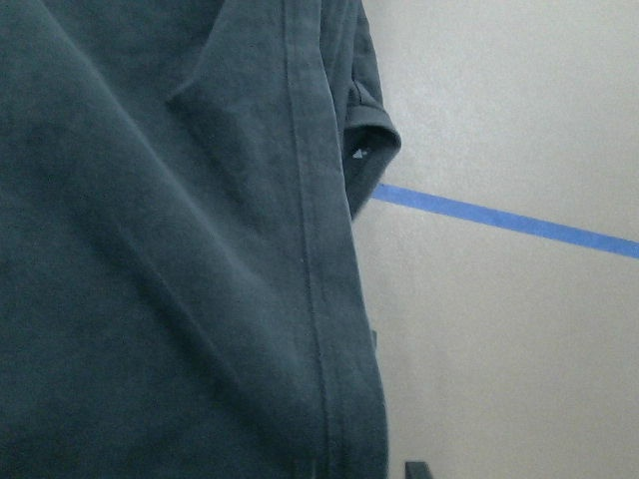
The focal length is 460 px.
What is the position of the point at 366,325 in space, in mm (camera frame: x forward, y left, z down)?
(189, -19, 36)

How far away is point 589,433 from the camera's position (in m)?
0.212

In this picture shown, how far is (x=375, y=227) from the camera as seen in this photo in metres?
0.232

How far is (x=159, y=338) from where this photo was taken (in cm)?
18.5

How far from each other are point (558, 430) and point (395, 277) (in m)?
0.101

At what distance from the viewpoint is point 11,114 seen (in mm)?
196

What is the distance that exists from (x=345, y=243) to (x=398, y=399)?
0.239 feet

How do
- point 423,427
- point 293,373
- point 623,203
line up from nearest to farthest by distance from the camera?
point 293,373 → point 423,427 → point 623,203

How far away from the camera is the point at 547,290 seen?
23.5 centimetres

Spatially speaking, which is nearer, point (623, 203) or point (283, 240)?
point (283, 240)

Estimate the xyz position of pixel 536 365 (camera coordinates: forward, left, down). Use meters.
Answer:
(0.220, -0.103, 0.061)

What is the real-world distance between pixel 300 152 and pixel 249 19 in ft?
0.237

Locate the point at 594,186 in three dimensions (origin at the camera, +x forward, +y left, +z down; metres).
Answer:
(0.264, -0.157, -0.030)

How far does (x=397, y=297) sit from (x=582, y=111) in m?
0.175

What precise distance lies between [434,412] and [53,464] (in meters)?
0.152

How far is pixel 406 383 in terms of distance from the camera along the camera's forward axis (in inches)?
8.13

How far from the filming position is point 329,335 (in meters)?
0.186

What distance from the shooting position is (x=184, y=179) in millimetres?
202

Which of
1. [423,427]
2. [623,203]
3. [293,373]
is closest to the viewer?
[293,373]

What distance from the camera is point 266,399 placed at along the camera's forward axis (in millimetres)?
176

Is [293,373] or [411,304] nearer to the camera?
[293,373]

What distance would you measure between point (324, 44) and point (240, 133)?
0.218 ft

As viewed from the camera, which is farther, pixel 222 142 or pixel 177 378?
pixel 222 142
